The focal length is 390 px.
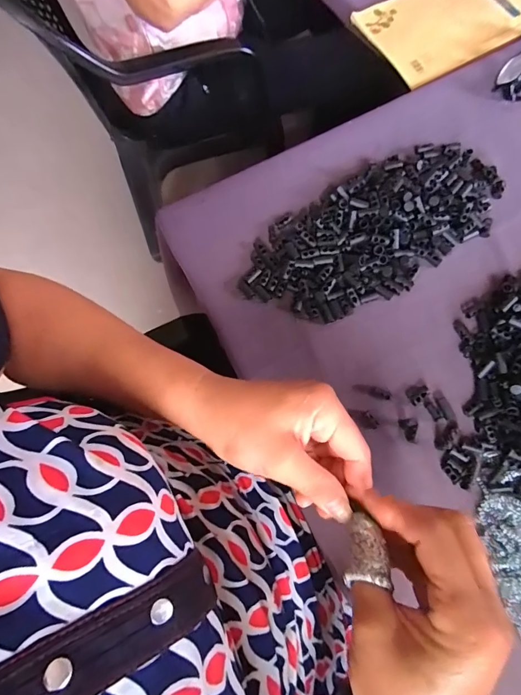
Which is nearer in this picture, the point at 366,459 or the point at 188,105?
the point at 366,459

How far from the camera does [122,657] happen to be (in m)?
0.170

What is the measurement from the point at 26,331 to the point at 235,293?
175mm

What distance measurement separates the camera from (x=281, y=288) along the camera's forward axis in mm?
368

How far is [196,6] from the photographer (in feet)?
1.643

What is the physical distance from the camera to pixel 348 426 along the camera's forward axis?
0.240 meters

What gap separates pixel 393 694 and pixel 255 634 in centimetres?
9.1

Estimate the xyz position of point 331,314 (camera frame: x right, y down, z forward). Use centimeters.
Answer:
(6.6, -3.1, 35.9)

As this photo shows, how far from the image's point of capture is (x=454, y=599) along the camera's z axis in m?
0.176

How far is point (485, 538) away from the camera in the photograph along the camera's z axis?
0.298 metres

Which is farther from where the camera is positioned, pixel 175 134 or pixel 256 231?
pixel 175 134

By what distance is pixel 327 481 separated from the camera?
0.237 metres

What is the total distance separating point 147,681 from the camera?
172 millimetres

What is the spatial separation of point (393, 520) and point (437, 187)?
321mm

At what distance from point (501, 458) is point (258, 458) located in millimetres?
210

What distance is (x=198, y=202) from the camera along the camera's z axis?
0.406 meters

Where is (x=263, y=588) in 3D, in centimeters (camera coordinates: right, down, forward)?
(0.2, 15.9, 25.6)

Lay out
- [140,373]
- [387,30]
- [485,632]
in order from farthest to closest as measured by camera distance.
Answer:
[387,30] > [140,373] > [485,632]

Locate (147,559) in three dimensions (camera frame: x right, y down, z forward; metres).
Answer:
(-0.055, 0.103, 0.191)

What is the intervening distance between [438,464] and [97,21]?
0.738 meters

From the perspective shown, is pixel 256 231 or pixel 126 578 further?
pixel 256 231

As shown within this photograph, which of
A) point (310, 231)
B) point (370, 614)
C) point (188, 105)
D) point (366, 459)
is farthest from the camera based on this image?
point (188, 105)

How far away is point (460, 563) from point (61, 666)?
0.180 metres
